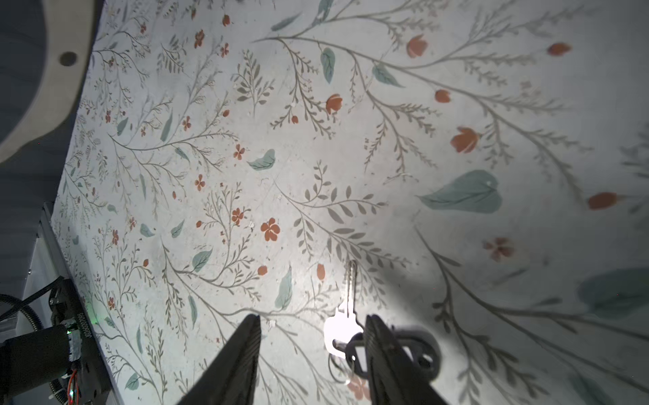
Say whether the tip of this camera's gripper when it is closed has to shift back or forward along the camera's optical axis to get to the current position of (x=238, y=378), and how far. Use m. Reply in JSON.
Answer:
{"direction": "back", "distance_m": 0.029}

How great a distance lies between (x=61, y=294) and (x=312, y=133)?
463 millimetres

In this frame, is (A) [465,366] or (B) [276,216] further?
(B) [276,216]

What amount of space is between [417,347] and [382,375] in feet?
0.15

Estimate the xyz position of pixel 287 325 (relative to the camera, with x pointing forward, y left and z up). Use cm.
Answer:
(15.6, 1.8, -8.3)

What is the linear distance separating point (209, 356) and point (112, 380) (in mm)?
194

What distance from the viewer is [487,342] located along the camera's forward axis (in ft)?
0.34

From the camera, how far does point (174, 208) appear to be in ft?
0.76

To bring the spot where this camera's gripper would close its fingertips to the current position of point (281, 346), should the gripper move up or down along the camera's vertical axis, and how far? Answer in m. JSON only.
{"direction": "down", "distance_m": 0.047}

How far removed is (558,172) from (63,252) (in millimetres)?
619

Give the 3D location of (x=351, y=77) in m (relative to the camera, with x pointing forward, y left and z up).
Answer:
(0.144, -0.024, 0.071)

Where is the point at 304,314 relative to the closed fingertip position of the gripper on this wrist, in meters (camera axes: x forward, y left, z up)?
(0.056, 0.005, -0.022)

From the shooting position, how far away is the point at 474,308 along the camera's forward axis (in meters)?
0.11

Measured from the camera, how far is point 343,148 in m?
0.14

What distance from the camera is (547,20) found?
0.10 m

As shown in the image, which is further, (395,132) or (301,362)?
(301,362)

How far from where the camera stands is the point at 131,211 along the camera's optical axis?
0.899 ft

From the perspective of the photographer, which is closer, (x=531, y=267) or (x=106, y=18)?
(x=531, y=267)

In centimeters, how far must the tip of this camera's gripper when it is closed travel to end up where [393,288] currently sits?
5.4

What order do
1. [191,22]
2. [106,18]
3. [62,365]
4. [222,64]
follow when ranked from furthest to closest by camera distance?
[106,18], [62,365], [191,22], [222,64]

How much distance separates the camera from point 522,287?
0.10 metres

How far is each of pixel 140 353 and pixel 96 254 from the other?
160 millimetres

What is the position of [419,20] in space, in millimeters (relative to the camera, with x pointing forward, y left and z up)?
(125, -59, 91)

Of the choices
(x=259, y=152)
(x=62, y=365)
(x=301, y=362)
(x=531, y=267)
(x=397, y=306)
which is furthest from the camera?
(x=62, y=365)

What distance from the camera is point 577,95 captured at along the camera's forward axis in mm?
94

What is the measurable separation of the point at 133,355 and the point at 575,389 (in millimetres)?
358

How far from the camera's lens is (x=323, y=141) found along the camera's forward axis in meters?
0.15
